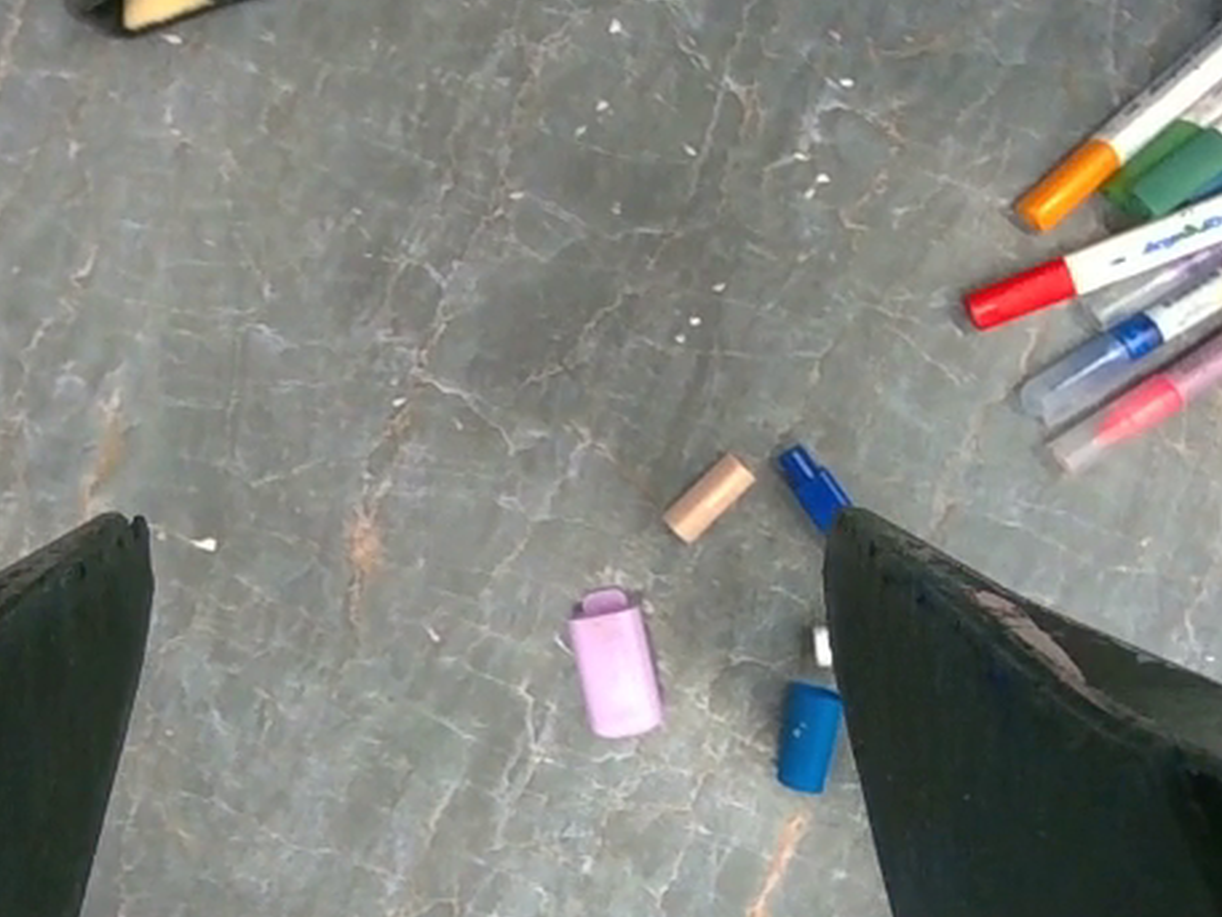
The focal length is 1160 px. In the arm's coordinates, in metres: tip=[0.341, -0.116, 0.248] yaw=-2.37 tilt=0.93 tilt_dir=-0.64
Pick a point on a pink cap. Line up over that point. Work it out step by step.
Pink cap: pixel (608, 637)
Spot straight below the gripper: (634, 464)
Offset right in the picture ~ -0.007 m
Offset up in the picture ~ -0.055 m
Picture right, in the arm's axes = (cos(yaw), sin(yaw)) = (cos(-2.37), sin(-2.37)) = (-0.717, -0.697)
Picture up, in the arm's axes = (-sin(yaw), cos(yaw)) = (0.697, -0.717)
Move = offset right * picture right + offset up * picture up = -0.007 * (-0.717, -0.697) + (-0.055) * (0.697, -0.717) = (-0.033, 0.044) m
Goal = tip + move = (0.341, -0.116) + (-0.033, 0.044) = (0.308, -0.072) m
Length of the move = sqrt((-0.033)**2 + 0.044**2) = 0.055 m
Already lined up (within 0.02 m)? 0.055 >= 0.02, so no
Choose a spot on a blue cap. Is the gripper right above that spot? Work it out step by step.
Blue cap: pixel (806, 760)
Spot straight below the gripper: (634, 464)
Offset right in the picture ~ 0.054 m
Offset up in the picture ~ -0.091 m
Picture right, in the arm's axes = (cos(yaw), sin(yaw)) = (cos(-2.37), sin(-2.37)) = (-0.717, -0.697)
Picture up, in the arm's axes = (-sin(yaw), cos(yaw)) = (0.697, -0.717)
Move = offset right * picture right + offset up * picture up = 0.054 * (-0.717, -0.697) + (-0.091) * (0.697, -0.717) = (-0.102, 0.028) m
Goal = tip + move = (0.341, -0.116) + (-0.102, 0.028) = (0.239, -0.088) m
Length of the move = sqrt((-0.102)**2 + 0.028**2) = 0.106 m
Lined up (within 0.02 m)? 0.106 >= 0.02, so no
